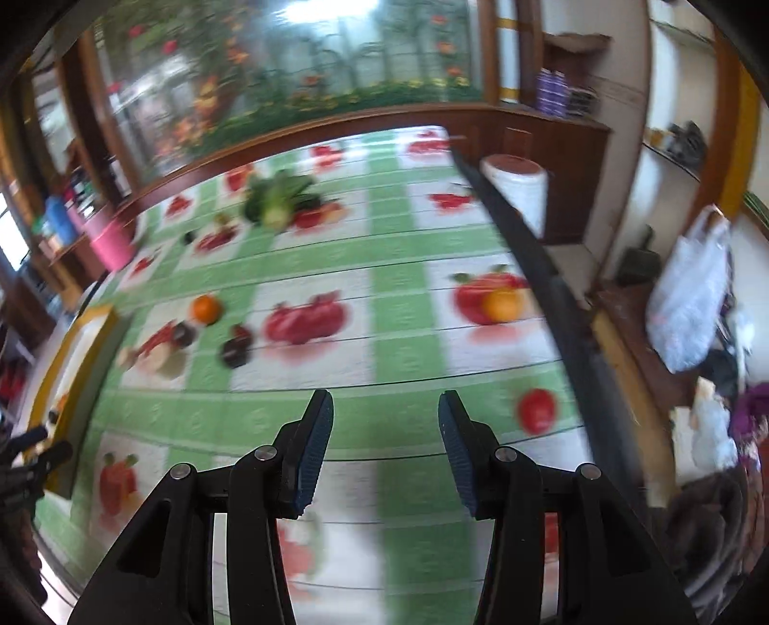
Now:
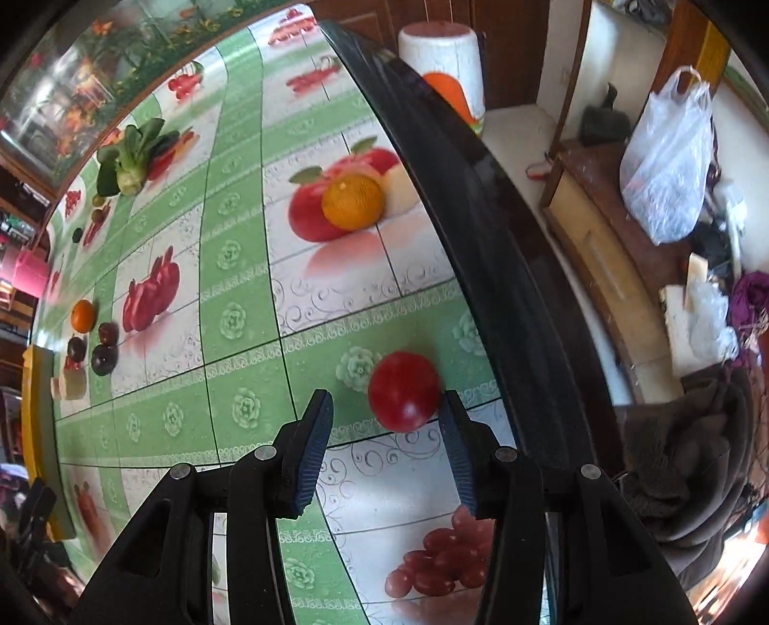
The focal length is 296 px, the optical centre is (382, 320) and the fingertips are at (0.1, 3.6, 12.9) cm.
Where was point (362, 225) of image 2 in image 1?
[510, 320]
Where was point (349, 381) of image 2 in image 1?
[498, 409]
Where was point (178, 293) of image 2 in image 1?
[346, 328]
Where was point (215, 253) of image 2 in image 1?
[388, 309]
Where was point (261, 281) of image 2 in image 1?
[433, 338]
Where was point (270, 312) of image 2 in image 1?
[441, 359]
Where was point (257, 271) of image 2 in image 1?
[430, 331]
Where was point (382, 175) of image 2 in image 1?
[517, 292]
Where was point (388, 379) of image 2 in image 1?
[528, 405]
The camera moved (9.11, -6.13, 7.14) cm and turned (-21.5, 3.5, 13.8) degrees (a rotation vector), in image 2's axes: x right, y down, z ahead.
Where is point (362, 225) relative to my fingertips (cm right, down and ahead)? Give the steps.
Same point in image 1: (510, 320)
Lens distortion: too large to triangulate
Depth by eye ≈ 14.8 cm
Right of the camera ≈ -1.0 cm
Down from the camera ≈ -5.0 cm
From the fingertips = (right, down, depth) - fingertips = (-1.0, -5.0, 14.8) - (0.1, 3.6, 12.9) = (-1.1, -8.6, 1.9) cm
Is that point where the fingertips would close? no
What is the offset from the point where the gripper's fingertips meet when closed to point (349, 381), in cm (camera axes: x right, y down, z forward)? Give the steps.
Same point in image 1: (498, 409)
Lens distortion: too large to triangulate
Depth by eye ≈ 13.7 cm
Right of the camera = (x - centre x) · depth / focal length = (349 - 382) · 13.7 / 296 = -1.5 cm
Down from the camera = (y - centre y) · depth / focal length = (381 - 320) · 13.7 / 296 = 2.8 cm
From the fingertips = (right, down, depth) - fingertips = (-1.5, 2.8, 13.7) - (0.1, 3.6, 12.9) = (-1.6, -0.8, 0.8) cm
Is that point where the fingertips would close? maybe
